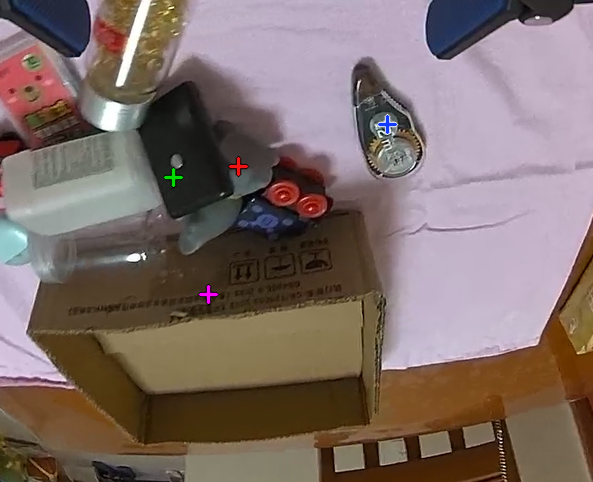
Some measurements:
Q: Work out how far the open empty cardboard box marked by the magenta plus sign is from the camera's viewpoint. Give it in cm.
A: 33.5 centimetres
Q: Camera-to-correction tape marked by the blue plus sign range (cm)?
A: 30.4 centimetres
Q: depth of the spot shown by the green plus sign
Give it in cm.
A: 28.5 centimetres
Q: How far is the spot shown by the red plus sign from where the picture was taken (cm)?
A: 28.5 centimetres
